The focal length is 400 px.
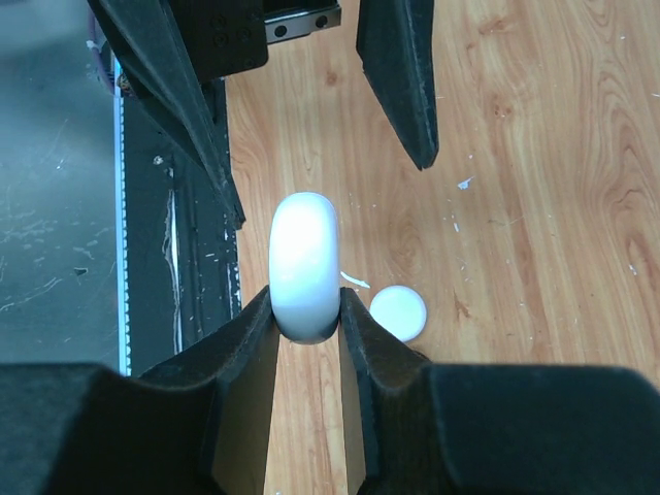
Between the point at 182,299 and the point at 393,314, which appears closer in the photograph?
the point at 393,314

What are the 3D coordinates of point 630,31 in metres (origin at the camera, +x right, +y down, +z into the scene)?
(0.289, -0.203, 0.379)

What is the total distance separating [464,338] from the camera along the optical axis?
13.92 inches

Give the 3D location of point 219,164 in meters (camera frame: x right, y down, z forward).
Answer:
(-0.036, -0.027, 0.133)

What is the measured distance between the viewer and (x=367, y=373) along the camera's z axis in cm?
7.2

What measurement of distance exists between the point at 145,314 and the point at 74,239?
11.7 cm

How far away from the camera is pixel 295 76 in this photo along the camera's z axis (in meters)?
0.421

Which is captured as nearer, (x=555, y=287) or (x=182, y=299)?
(x=555, y=287)

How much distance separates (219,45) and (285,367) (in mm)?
284

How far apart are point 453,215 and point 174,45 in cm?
30.2

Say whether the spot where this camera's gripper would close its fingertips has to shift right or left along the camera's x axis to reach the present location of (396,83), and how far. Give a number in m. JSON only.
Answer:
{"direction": "right", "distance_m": 0.034}

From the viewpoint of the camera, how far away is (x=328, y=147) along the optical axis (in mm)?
402

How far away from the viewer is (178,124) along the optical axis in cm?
16.0

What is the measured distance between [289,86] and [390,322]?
262 mm

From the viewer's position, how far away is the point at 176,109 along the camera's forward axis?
0.420 ft

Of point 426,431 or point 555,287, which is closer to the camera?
point 426,431

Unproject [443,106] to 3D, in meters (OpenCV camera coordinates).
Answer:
(0.115, -0.136, 0.392)

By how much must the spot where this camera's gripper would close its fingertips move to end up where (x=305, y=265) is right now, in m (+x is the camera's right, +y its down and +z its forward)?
(0.001, -0.014, -0.038)

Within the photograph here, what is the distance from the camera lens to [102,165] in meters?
0.432

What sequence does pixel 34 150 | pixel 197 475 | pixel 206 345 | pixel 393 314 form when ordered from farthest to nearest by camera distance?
pixel 34 150
pixel 393 314
pixel 206 345
pixel 197 475

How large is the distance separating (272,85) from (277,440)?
0.352m

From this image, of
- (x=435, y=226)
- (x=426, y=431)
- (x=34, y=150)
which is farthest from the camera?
(x=34, y=150)

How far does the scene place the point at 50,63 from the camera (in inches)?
18.33

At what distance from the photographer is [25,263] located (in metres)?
0.424

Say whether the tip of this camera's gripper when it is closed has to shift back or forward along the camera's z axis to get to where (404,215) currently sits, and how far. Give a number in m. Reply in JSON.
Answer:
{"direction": "forward", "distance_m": 0.231}

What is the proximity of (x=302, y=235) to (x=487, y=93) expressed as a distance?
0.351 meters

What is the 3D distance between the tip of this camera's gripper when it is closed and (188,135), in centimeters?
8.0
